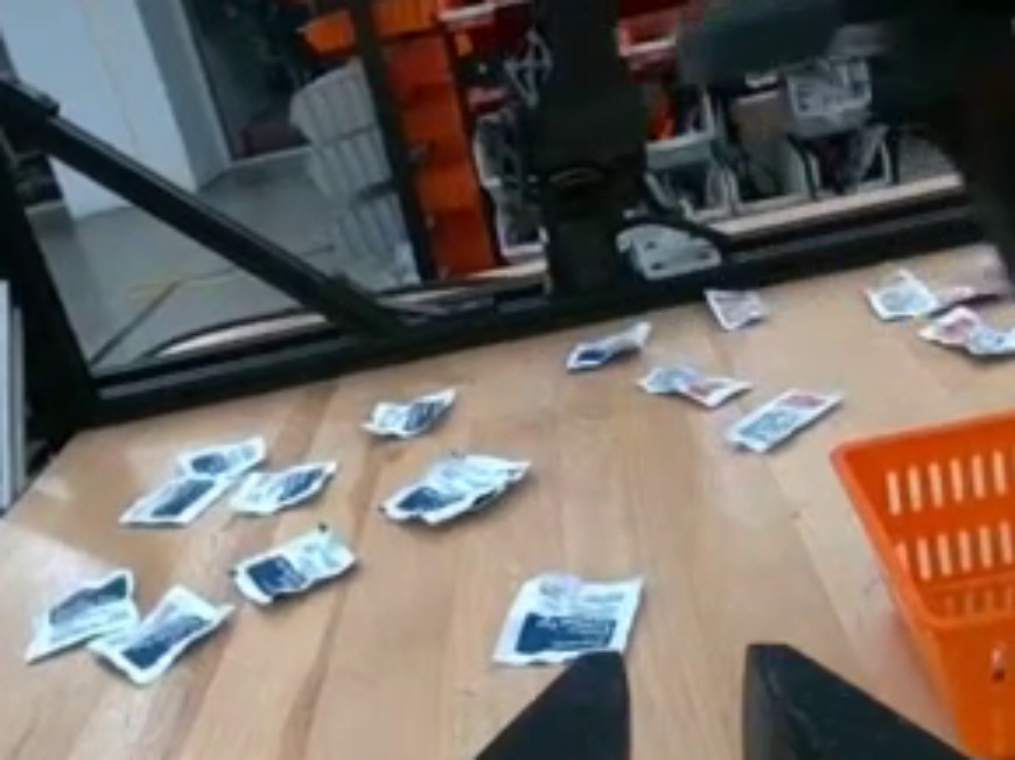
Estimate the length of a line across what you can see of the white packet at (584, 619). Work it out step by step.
Real span ≈ 4.9 cm
Endpoints: (505, 619), (635, 619)
Apparent span = 635 − 505 = 130 px
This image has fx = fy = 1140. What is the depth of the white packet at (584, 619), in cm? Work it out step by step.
Depth = focal length × real span / apparent span = 1140 × 4.9 / 130 = 43.0 cm
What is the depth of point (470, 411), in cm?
64.1
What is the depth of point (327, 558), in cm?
50.1
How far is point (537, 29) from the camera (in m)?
0.63
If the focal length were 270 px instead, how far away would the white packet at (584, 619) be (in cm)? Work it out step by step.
Depth = focal length × real span / apparent span = 270 × 4.9 / 130 = 10.2 cm
